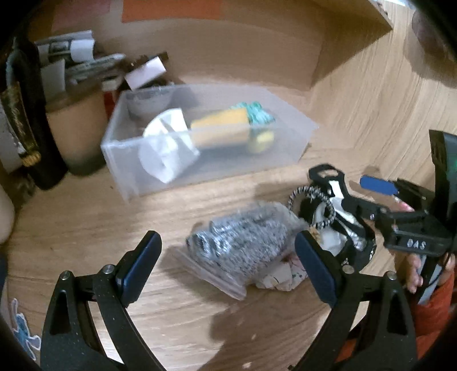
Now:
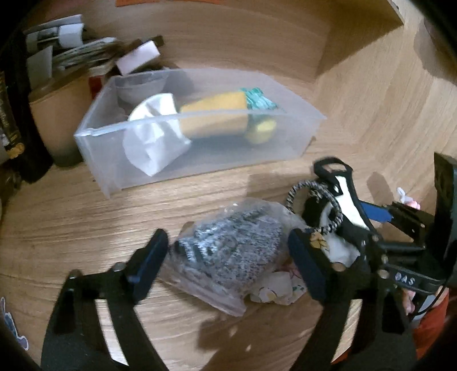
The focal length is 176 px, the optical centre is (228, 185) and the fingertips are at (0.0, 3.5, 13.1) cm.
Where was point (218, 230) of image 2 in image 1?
[230, 228]
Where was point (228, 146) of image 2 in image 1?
[233, 155]
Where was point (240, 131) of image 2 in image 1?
[243, 142]
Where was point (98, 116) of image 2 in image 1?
[117, 129]
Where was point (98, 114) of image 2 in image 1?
[117, 127]
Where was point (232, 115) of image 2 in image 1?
[236, 129]
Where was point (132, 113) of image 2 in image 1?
[147, 127]
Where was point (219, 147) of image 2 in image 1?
[225, 156]
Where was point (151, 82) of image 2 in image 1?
[158, 96]
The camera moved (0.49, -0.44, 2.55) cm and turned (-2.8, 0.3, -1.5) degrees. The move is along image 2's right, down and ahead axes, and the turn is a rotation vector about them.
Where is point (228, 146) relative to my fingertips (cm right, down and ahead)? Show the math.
In image 1: (233, 155)
Lens distortion: small
Corrected for the turn = (233, 155) rotated by (2.8, -0.3, 1.5) degrees = (233, 146)
Disparity in x = 233 - 228 = 5 px, too small to triangulate
Depth ≈ 16.6 cm
Right of the camera = (x - centre x) · depth / focal length = (228 - 228) · 16.6 / 176 = 0.0 cm
Down from the camera = (y - centre y) · depth / focal length = (146 - 185) · 16.6 / 176 = -3.7 cm
Offset = (right, down, depth) - fingertips = (0.0, -3.7, 16.6) - (0.0, 3.5, 13.1) = (0.0, -7.2, 3.5) cm
Would the fingertips close on that exact spot? no
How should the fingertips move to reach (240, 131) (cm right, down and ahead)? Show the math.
In image 1: (243, 142)
Lens distortion: small
Corrected for the turn = (243, 142) rotated by (2.8, -0.3, 1.5) degrees = (244, 133)
Disparity in x = 244 - 240 = 4 px, too small to triangulate
Depth ≈ 15.5 cm
Right of the camera ≈ 1.1 cm
Down from the camera ≈ -5.0 cm
Offset = (right, down, depth) - fingertips = (1.1, -5.0, 15.5) - (0.0, 3.5, 13.1) = (1.1, -8.5, 2.4) cm
Would the fingertips close on that exact spot? no
